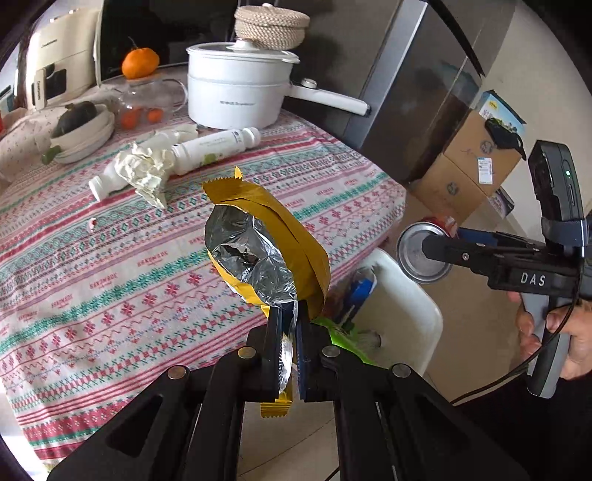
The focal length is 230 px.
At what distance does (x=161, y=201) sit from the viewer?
26.9cm

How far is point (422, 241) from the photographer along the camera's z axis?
16.5 cm

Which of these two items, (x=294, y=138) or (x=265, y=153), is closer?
(x=265, y=153)

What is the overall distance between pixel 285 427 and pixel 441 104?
119.5 centimetres

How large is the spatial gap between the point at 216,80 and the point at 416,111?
24.93 inches

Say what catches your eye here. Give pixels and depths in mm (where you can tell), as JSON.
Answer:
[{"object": "yellow snack wrapper", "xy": [259, 252], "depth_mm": 117}, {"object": "glass teapot", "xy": [144, 104]}, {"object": "white pot", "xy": [236, 92], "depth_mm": 332}, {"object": "can", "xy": [412, 253], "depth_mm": 175}, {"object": "crumpled paper", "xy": [142, 171], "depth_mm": 257}, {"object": "white bin", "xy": [399, 307], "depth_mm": 426}]

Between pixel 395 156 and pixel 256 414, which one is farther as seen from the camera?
pixel 395 156

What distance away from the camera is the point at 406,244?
0.583 ft

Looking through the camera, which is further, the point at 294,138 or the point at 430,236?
the point at 294,138

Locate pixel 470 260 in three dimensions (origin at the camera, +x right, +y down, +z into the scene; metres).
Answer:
(0.134, 0.008, 0.129)

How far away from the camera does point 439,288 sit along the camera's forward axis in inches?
29.93

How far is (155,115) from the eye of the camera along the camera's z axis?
14.92 inches

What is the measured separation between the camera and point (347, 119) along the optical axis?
54.4 cm

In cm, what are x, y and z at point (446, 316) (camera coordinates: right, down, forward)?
(60.1, 25.7, 69.0)

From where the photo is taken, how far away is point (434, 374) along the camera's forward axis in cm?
54.8

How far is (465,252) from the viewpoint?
13.1 cm

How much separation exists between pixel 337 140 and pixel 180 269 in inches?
18.04

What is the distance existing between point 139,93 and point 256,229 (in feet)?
1.570
